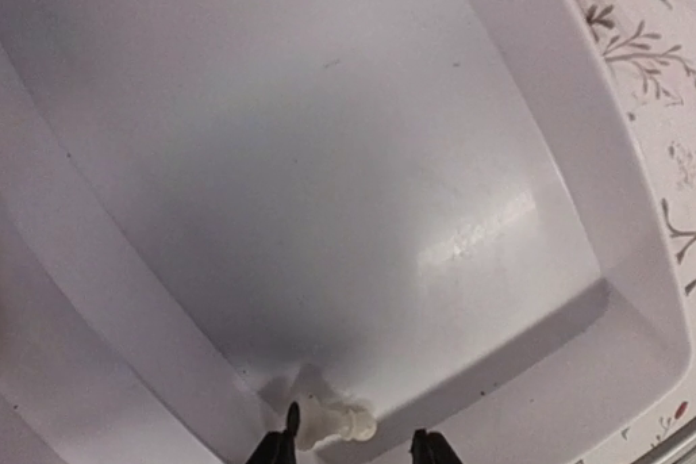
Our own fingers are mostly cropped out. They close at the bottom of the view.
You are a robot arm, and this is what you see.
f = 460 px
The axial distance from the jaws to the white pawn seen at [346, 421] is 0.019 metres.
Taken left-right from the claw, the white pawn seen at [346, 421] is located 0.002 metres to the left.
